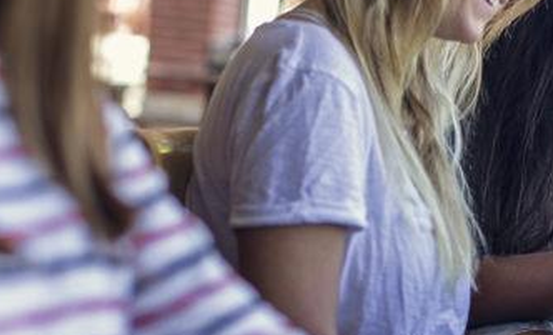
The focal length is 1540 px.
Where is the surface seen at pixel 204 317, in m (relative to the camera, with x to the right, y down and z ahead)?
(-0.05, 0.11, 1.15)

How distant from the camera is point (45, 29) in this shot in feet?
3.73

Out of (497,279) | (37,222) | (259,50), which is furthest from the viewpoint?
(497,279)

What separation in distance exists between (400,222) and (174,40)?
944 cm

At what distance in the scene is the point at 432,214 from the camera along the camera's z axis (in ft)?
6.16

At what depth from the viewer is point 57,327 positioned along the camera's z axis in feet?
3.38

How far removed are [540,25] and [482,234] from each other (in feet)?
1.51

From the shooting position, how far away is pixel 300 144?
1.70 meters

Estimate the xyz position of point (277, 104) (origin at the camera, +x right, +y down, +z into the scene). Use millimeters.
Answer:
(1, -71, 1735)

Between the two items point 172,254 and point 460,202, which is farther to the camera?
point 460,202

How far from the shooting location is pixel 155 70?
11.1 meters

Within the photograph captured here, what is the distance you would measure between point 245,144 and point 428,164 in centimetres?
32

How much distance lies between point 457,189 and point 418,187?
142 millimetres

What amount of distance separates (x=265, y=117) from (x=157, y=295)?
608 millimetres

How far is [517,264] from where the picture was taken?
239 centimetres

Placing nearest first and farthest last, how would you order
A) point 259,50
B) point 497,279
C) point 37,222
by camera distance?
1. point 37,222
2. point 259,50
3. point 497,279

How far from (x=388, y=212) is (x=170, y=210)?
663mm

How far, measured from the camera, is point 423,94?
6.62ft

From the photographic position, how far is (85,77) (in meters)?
1.14

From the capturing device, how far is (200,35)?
1112 centimetres

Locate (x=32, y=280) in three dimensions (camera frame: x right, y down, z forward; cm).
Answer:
(-16, 7, 102)

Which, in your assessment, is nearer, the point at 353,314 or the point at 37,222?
the point at 37,222
